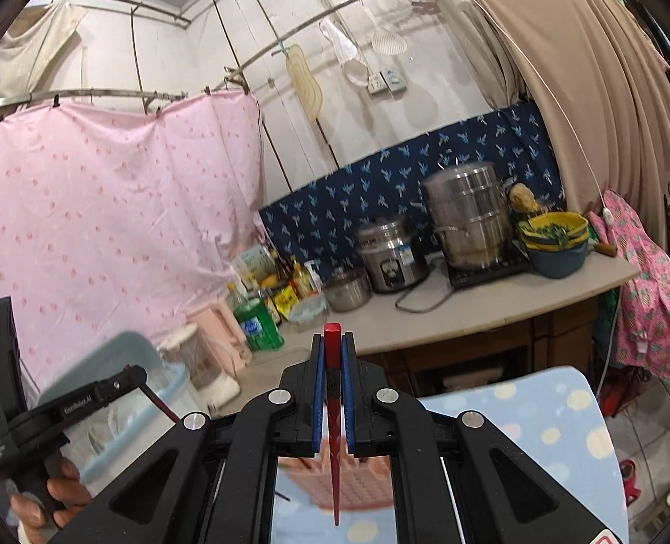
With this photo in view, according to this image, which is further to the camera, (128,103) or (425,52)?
(425,52)

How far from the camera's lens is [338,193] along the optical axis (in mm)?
1222

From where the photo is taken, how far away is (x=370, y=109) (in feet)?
3.705

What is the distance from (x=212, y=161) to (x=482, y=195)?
43.00 inches

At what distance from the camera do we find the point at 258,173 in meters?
1.337

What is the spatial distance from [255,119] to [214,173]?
41.8cm

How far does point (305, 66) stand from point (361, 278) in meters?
0.911

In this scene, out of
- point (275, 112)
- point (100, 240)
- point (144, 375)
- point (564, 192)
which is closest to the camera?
point (144, 375)

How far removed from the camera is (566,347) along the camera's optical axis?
26.01 inches

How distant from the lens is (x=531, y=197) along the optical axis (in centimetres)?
76.3

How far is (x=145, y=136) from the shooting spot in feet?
2.657

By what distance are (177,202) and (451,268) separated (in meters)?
1.058

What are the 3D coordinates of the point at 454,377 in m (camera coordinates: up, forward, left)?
(-0.459, 1.058, -0.522)

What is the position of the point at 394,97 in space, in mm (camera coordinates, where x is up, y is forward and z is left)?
(812, 1075, -275)

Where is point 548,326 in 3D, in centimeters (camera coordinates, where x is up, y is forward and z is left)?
(-17.3, 67.2, -68.3)

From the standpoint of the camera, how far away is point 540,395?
36.6 cm

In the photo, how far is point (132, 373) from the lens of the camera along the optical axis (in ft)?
0.574

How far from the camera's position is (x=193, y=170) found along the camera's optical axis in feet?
3.377

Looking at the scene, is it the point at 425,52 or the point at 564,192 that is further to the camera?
the point at 425,52

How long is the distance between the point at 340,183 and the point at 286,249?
1.492ft

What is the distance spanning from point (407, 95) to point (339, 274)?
0.885 metres

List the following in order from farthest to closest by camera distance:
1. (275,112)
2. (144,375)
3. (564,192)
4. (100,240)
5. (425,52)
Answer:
(275,112)
(425,52)
(564,192)
(100,240)
(144,375)

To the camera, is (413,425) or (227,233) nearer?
(413,425)
